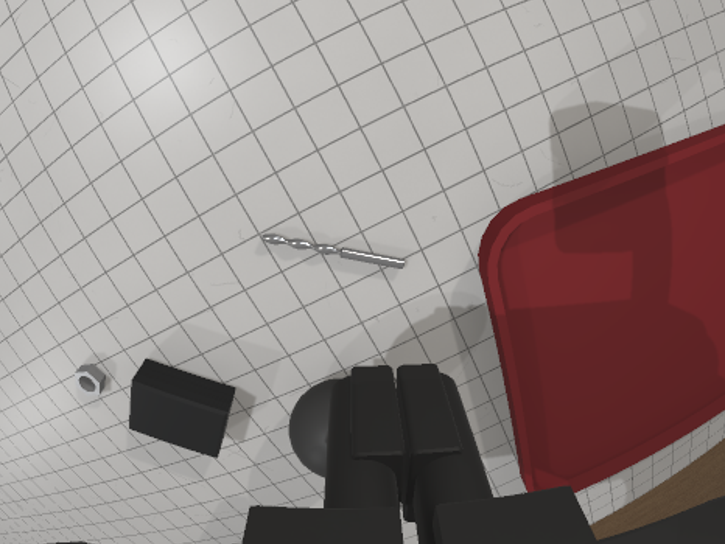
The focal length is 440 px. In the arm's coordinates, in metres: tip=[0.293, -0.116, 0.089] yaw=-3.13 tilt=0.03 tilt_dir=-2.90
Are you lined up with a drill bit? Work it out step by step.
Drill bit: pixel (341, 252)
Where the gripper would land: (374, 299)
Gap right in the image ≈ -0.012 m
Gap up in the image ≈ 0.019 m
Image right, in the arm's axes = (cos(yaw), sin(yaw)) = (cos(-3.13), sin(-3.13)) = (-1.000, -0.012)
Image up, in the arm's axes = (-sin(yaw), cos(yaw)) = (0.012, -1.000)
Move = gap right * image right + gap up * image up = -0.012 * (-1.000, -0.012) + 0.019 * (0.012, -1.000) = (0.012, -0.019) m
New position = tip + move = (0.293, -0.116) + (0.012, -0.019) = (0.305, -0.135) m
Distance to move = sqrt(0.012^2 + (-0.019)^2) = 0.022 m
Lined up (within 0.02 m)? 0.022 >= 0.02, so no
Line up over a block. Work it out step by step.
Block: pixel (179, 408)
Where the gripper would land: (374, 299)
Gap right in the image ≈ -0.075 m
Gap up in the image ≈ -0.038 m
Image right, in the arm's axes = (cos(yaw), sin(yaw)) = (cos(-3.13), sin(-3.13)) = (-1.000, -0.012)
Image up, in the arm's axes = (-sin(yaw), cos(yaw)) = (0.012, -1.000)
Move = gap right * image right + gap up * image up = -0.075 * (-1.000, -0.012) + (-0.038) * (0.012, -1.000) = (0.075, 0.039) m
New position = tip + move = (0.293, -0.116) + (0.075, 0.039) = (0.368, -0.077) m
Distance to move = sqrt(0.075^2 + 0.039^2) = 0.085 m
Lined up to begin with (within 0.02 m)? 0.085 >= 0.02, so no
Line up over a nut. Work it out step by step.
Nut: pixel (86, 383)
Where the gripper would land: (374, 299)
Gap right in the image ≈ -0.130 m
Gap up in the image ≈ -0.043 m
Image right, in the arm's axes = (cos(yaw), sin(yaw)) = (cos(-3.13), sin(-3.13)) = (-1.000, -0.012)
Image up, in the arm's axes = (-sin(yaw), cos(yaw)) = (0.012, -1.000)
Move = gap right * image right + gap up * image up = -0.130 * (-1.000, -0.012) + (-0.043) * (0.012, -1.000) = (0.129, 0.045) m
New position = tip + move = (0.293, -0.116) + (0.129, 0.045) = (0.422, -0.071) m
Distance to move = sqrt(0.129^2 + 0.045^2) = 0.137 m
Lined up to begin with (within 0.02 m)? 0.137 >= 0.02, so no
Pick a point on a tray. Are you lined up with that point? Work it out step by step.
Tray: pixel (660, 288)
Where the gripper would land: (374, 299)
Gap right in the image ≈ 0.129 m
Gap up in the image ≈ -0.001 m
Image right, in the arm's axes = (cos(yaw), sin(yaw)) = (cos(-3.13), sin(-3.13)) = (-1.000, -0.012)
Image up, in the arm's axes = (-sin(yaw), cos(yaw)) = (0.012, -1.000)
Move = gap right * image right + gap up * image up = 0.129 * (-1.000, -0.012) + (-0.001) * (0.012, -1.000) = (-0.129, -0.001) m
New position = tip + move = (0.293, -0.116) + (-0.129, -0.001) = (0.164, -0.117) m
Distance to move = sqrt((-0.129)^2 + (-0.001)^2) = 0.129 m
Lined up (within 0.02 m)? 0.129 >= 0.02, so no
